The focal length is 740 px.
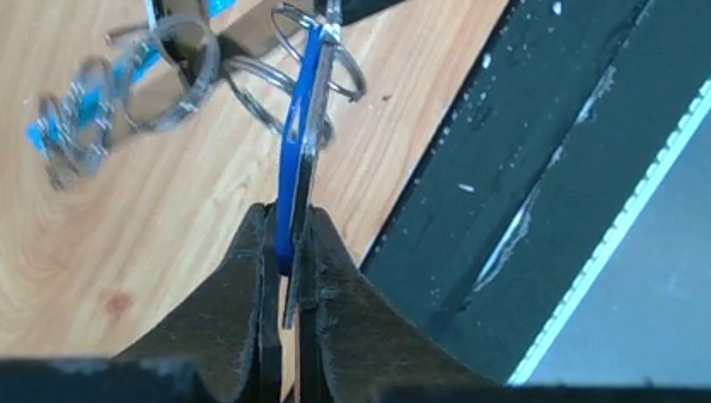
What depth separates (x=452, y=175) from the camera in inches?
16.09

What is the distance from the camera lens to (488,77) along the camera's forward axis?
388 mm

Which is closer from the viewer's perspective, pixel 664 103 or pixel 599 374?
pixel 664 103

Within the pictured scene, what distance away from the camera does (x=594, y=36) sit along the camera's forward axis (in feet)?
1.267

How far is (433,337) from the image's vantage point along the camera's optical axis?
1.480ft

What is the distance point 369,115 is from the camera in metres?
0.388

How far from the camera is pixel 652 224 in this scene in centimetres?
44.2

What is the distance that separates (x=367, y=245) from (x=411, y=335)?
1.105 ft

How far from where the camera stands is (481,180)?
16.21 inches

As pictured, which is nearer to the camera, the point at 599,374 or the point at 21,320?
the point at 21,320

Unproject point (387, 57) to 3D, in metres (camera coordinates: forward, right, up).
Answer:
(0.376, 0.016, 0.074)

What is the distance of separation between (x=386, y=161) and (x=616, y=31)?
5.39 inches

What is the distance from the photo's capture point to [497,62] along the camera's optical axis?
1.265 ft

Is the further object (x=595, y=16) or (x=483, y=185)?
(x=483, y=185)

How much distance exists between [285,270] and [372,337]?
0.086ft

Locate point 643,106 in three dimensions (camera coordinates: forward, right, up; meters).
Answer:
(0.407, 0.155, 0.052)

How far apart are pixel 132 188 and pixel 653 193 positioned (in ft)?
0.954
